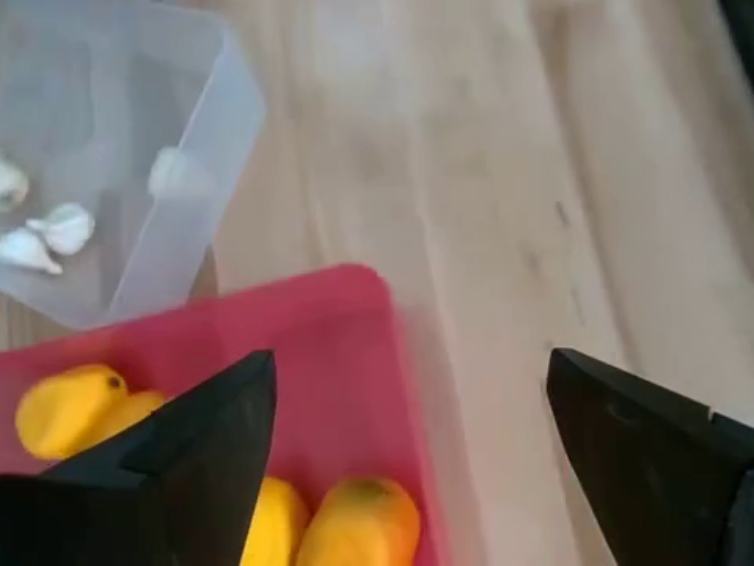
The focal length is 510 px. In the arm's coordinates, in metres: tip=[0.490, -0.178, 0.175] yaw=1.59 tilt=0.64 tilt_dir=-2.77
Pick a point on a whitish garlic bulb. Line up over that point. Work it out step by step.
Whitish garlic bulb: at (21, 250)
Spot straight below the gripper: (475, 393)
Offset right in the image ≈ -0.292 m
Offset up in the image ≈ 0.092 m
Image right, in the arm's axes = (cos(yaw), sin(yaw)) = (cos(1.59), sin(1.59)) = (-0.019, 1.000)
Image up, in the arm's axes = (-sin(yaw), cos(yaw)) = (-1.000, -0.019)
Move = offset right * image right + offset up * image up = -0.292 * (-0.019, 1.000) + 0.092 * (-1.000, -0.019) = (-0.086, -0.294) m
Target = tip + move = (0.490, -0.178) + (-0.086, -0.294) = (0.404, -0.472) m
Length of the move = sqrt((-0.086)^2 + (-0.294)^2) = 0.306 m
Lined up before the move (within 0.02 m)? 0.306 >= 0.02, so no
